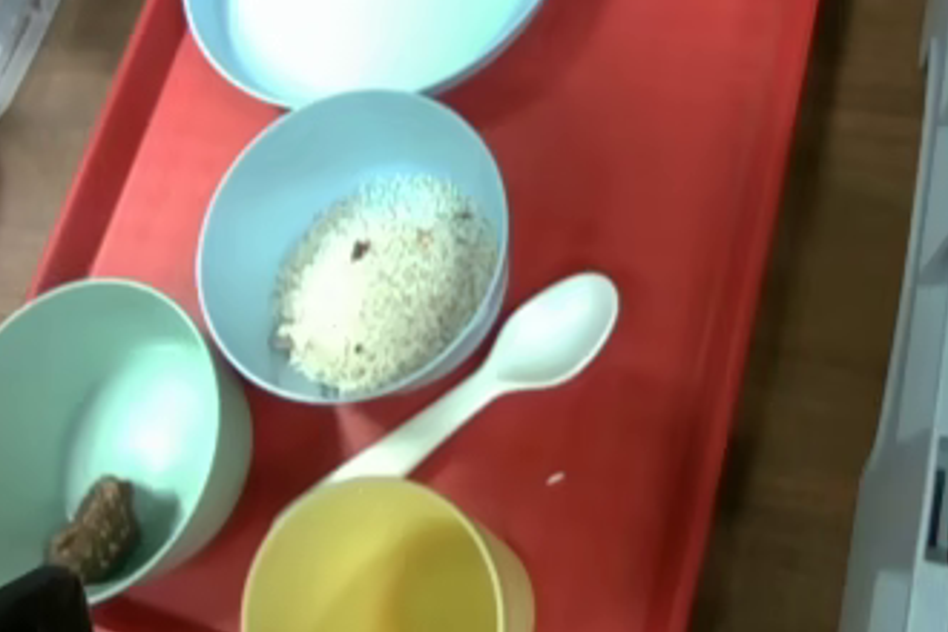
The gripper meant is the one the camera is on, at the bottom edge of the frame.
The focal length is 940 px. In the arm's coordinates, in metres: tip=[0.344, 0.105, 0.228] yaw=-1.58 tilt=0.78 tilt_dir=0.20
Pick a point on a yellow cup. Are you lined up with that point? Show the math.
Yellow cup: pixel (386, 596)
Going straight down, the gripper lands at: (677, 604)
Offset right in the image ~ -0.100 m
Offset up in the image ~ 0.002 m
Image right, in the arm's axes = (cos(yaw), sin(yaw)) = (cos(-1.58), sin(-1.58)) = (-0.009, -1.000)
Image up, in the arm's axes = (-sin(yaw), cos(yaw)) = (1.000, -0.009)
Move = offset right * image right + offset up * image up = -0.100 * (-0.009, -1.000) + 0.002 * (1.000, -0.009) = (0.003, 0.100) m
New position = tip + move = (0.344, 0.105) + (0.003, 0.100) = (0.347, 0.205) m
Distance to move = sqrt(0.003**2 + 0.100**2) = 0.100 m
Lined up (within 0.02 m)? 0.100 >= 0.02, so no
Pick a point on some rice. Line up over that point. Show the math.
Rice: pixel (386, 274)
Going straight down, the gripper lands at: (677, 604)
Offset right in the image ~ -0.105 m
Offset up in the image ~ 0.120 m
Image right, in the arm's axes = (cos(yaw), sin(yaw)) = (cos(-1.58), sin(-1.58)) = (-0.009, -1.000)
Image up, in the arm's axes = (-sin(yaw), cos(yaw)) = (1.000, -0.009)
Move = offset right * image right + offset up * image up = -0.105 * (-0.009, -1.000) + 0.120 * (1.000, -0.009) = (0.121, 0.104) m
New position = tip + move = (0.344, 0.105) + (0.121, 0.104) = (0.465, 0.209) m
Distance to move = sqrt(0.121**2 + 0.104**2) = 0.160 m
Lined up to begin with (within 0.02 m)? 0.160 >= 0.02, so no
